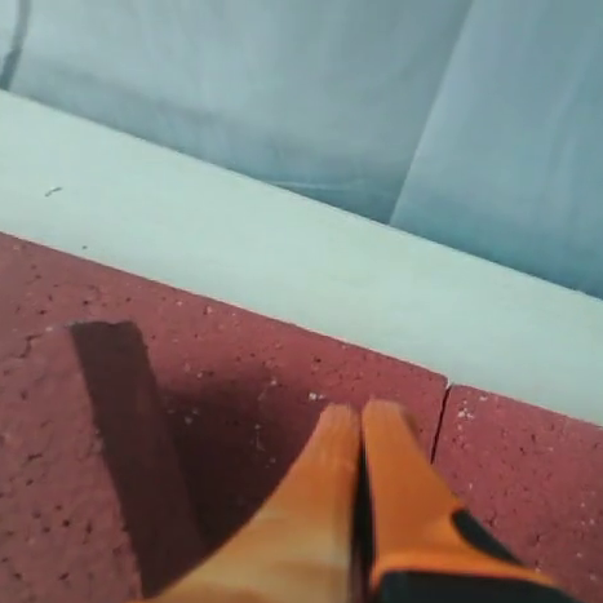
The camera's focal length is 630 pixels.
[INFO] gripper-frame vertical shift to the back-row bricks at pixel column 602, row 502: down 3.1 inches
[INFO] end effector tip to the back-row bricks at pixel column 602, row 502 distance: 5.5 inches
